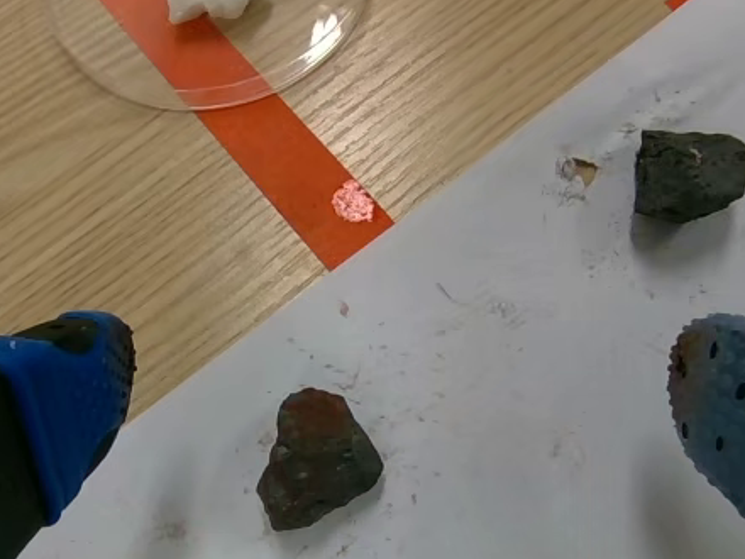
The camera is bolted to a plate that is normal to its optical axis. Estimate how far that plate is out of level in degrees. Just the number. 22
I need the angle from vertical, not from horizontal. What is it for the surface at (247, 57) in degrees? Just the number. 90
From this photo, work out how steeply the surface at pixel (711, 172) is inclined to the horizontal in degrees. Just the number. 15
